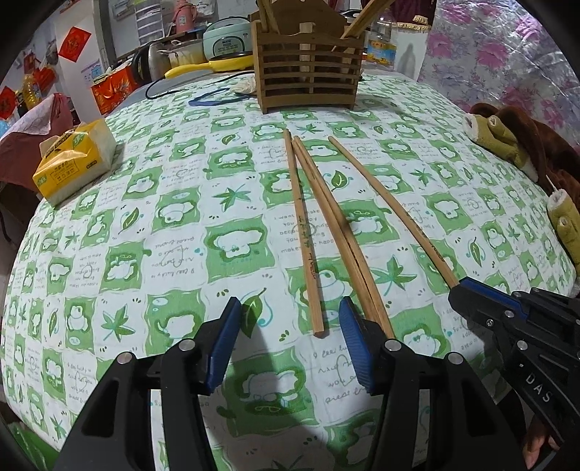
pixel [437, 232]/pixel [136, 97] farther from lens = pixel [136, 97]
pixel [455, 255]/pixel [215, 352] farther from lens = pixel [455, 255]
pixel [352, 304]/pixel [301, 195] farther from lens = pixel [301, 195]
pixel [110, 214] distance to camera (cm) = 16.3
